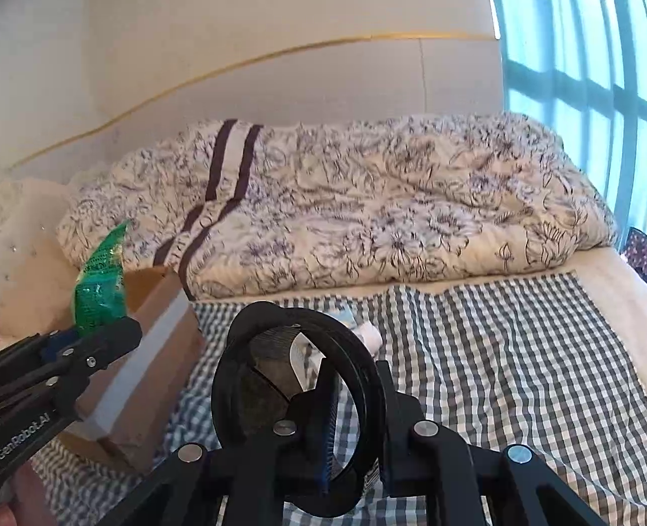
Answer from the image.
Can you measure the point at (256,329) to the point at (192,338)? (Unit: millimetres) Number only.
417
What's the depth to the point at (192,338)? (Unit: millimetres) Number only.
456
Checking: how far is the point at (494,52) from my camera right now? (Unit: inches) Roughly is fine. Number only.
35
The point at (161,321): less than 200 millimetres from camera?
no
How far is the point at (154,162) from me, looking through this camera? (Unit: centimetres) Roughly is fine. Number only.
91
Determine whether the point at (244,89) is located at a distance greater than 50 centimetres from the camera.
yes
